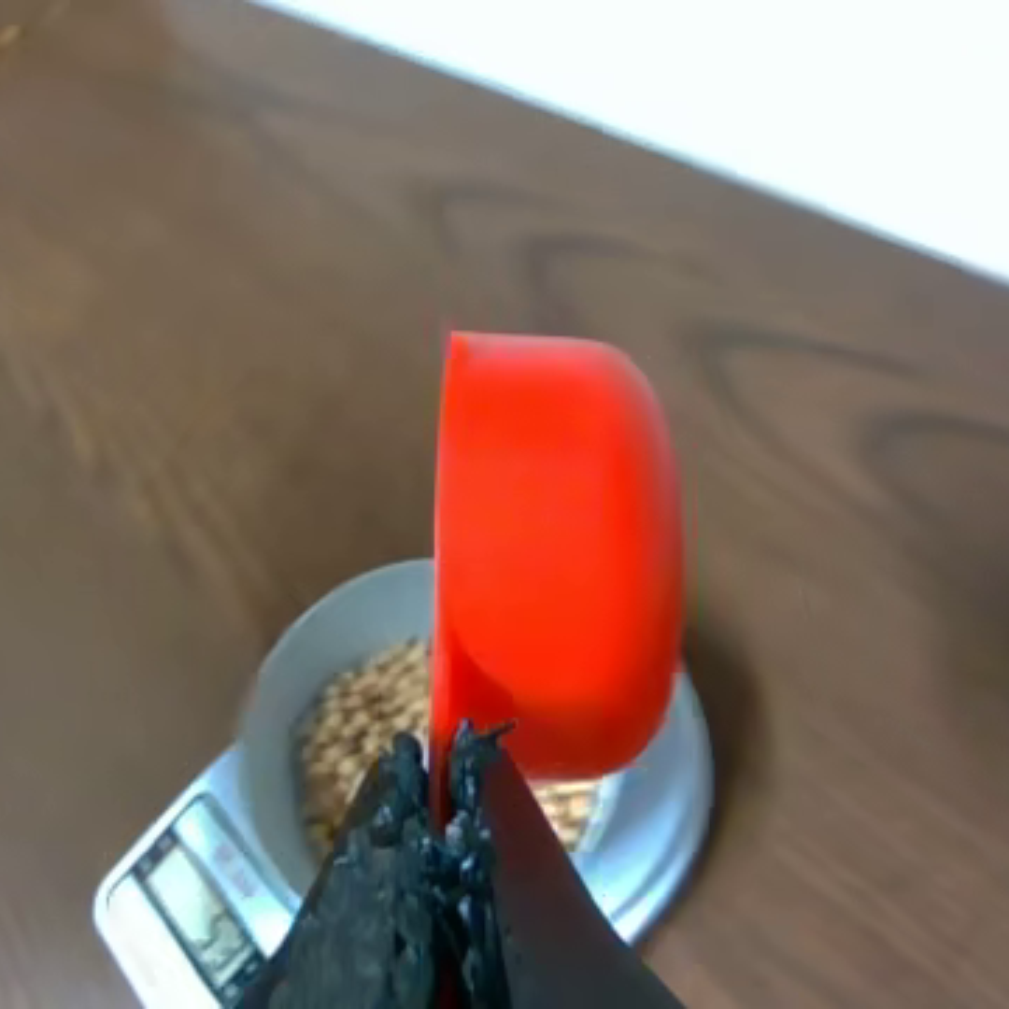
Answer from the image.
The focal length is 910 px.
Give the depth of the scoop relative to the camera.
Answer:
10 centimetres
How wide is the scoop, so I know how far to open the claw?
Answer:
3 centimetres
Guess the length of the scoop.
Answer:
5 centimetres
